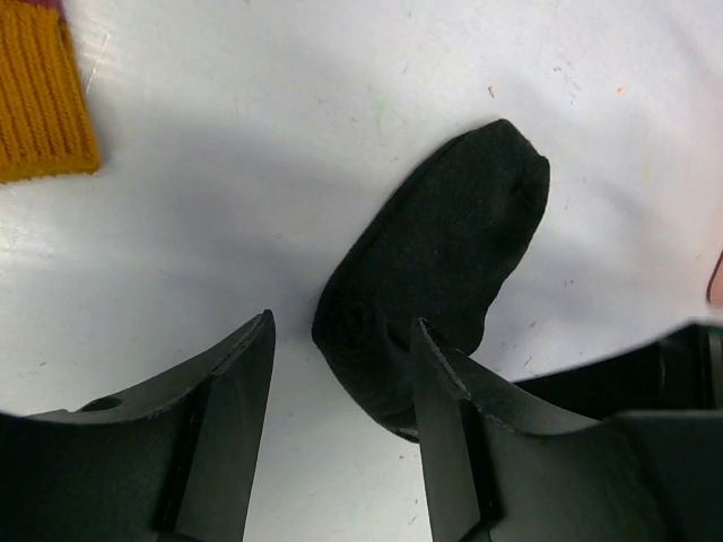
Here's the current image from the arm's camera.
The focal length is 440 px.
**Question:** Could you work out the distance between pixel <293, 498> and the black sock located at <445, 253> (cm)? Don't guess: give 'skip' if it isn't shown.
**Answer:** That's roughly 14.5 centimeters.

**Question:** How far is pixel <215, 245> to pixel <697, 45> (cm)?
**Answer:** Roughly 33.6 centimeters.

